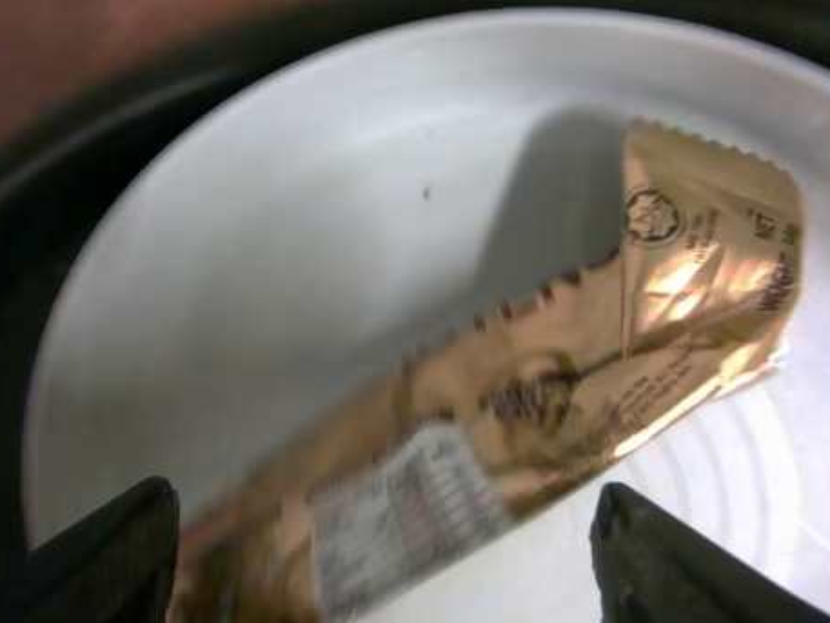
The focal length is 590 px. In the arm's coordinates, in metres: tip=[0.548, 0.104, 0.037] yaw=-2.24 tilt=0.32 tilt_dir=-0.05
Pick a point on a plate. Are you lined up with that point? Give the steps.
Plate: at (396, 186)
Spot straight below the gripper: (410, 436)
Gap right in the picture ≈ -0.003 m
Gap up in the picture ≈ 0.052 m
Picture right, in the arm's axes = (cos(yaw), sin(yaw)) = (cos(-2.24), sin(-2.24)) = (-0.620, -0.784)
Picture up, in the arm's axes = (-sin(yaw), cos(yaw)) = (0.784, -0.620)
Move = gap right * picture right + gap up * picture up = -0.003 * (-0.620, -0.784) + 0.052 * (0.784, -0.620) = (0.043, -0.030) m
New position = tip + move = (0.548, 0.104) + (0.043, -0.030) = (0.591, 0.074) m
Length of the move = sqrt(0.043^2 + (-0.030)^2) = 0.052 m
Lined up (within 0.02 m)? 0.052 >= 0.02, so no
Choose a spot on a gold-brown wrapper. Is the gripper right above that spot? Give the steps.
Gold-brown wrapper: at (574, 371)
Spot straight below the gripper: (410, 436)
Gap right in the picture ≈ 0.029 m
Gap up in the picture ≈ 0.025 m
Picture right, in the arm's axes = (cos(yaw), sin(yaw)) = (cos(-2.24), sin(-2.24)) = (-0.620, -0.784)
Picture up, in the arm's axes = (-sin(yaw), cos(yaw)) = (0.784, -0.620)
Move = gap right * picture right + gap up * picture up = 0.029 * (-0.620, -0.784) + 0.025 * (0.784, -0.620) = (0.002, -0.038) m
New position = tip + move = (0.548, 0.104) + (0.002, -0.038) = (0.550, 0.066) m
Length of the move = sqrt(0.002^2 + (-0.038)^2) = 0.038 m
Lined up (within 0.02 m)? 0.038 >= 0.02, so no
